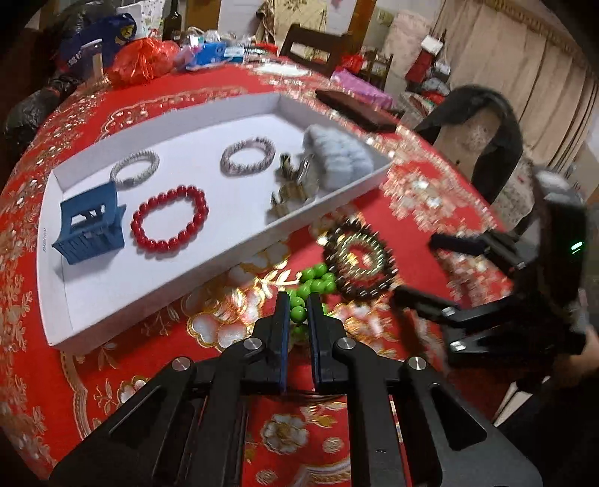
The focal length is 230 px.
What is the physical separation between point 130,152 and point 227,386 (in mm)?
275

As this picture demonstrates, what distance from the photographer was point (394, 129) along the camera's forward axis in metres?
0.369

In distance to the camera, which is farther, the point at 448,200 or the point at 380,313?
the point at 448,200

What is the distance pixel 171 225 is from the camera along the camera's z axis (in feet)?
0.540

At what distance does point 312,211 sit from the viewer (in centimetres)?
17.0

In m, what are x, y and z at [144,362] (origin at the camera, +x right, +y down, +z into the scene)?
(-0.094, 0.073, 0.107)

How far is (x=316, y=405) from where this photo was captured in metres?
0.115

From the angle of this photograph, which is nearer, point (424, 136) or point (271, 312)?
point (271, 312)

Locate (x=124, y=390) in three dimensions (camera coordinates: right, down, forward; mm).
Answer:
(-107, 90, 92)

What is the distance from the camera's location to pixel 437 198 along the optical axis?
0.881ft

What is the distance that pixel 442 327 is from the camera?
0.401 ft

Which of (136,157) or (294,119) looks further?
(294,119)

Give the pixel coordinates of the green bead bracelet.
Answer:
(313, 286)

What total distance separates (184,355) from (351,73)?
3.526m

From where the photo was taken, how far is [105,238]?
129 millimetres

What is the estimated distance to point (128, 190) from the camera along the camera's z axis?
177mm

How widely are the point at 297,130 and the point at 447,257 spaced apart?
0.245m

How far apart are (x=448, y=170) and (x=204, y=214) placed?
0.407m
